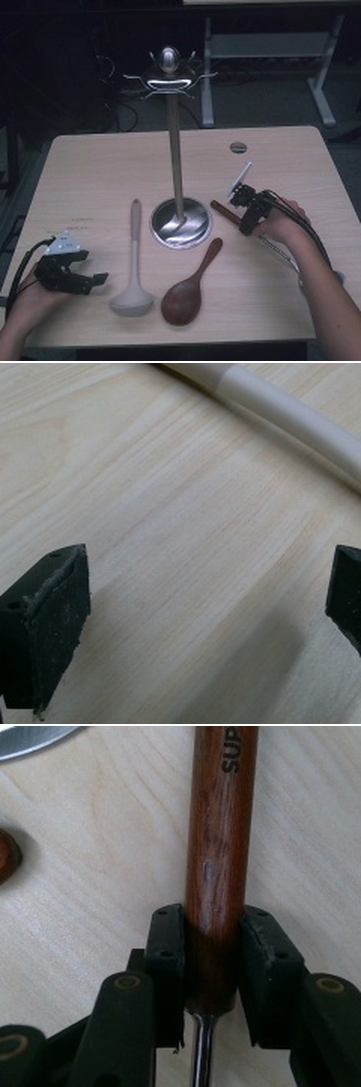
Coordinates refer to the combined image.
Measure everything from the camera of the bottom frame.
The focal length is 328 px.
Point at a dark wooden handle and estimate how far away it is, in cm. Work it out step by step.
Location: (220, 839)
Edge pixels: (188, 867), (245, 871)
Size in pixels = √((245 - 188)² + (871 - 867)²) = 57 px
True size ≈ 1.4 cm
Depth = focal length · true size / size in pixels = 328 · 1.4 / 57 = 8.1 cm
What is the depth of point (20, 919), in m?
0.110
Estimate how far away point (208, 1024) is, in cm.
8.4
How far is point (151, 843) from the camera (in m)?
0.108
